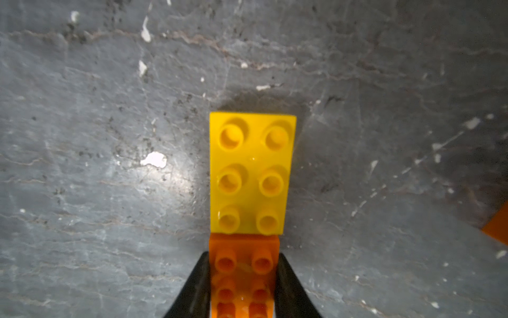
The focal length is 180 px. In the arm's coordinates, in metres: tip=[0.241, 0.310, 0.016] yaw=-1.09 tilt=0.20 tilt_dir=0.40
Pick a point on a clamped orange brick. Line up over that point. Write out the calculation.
Clamped orange brick: pixel (244, 277)
Going straight down, the gripper lands at: (246, 261)
Gap right in the image ≈ -0.002 m
Gap up in the image ≈ 0.002 m
Image right, in the arm's axes = (cos(yaw), sin(yaw)) = (cos(-1.09), sin(-1.09)) = (0.462, -0.887)
Image up, in the arm's axes = (-sin(yaw), cos(yaw)) = (0.887, 0.462)
Move = gap right × image right + gap up × image up = -0.002 × (0.462, -0.887) + 0.002 × (0.887, 0.462) = (0.001, 0.003) m
New position = tip + move = (0.241, 0.310) + (0.001, 0.003) = (0.242, 0.313) m
Distance to move = √(0.001² + 0.003²) = 0.003 m
Lined up to begin with (within 0.02 m)? 0.003 < 0.02, so yes
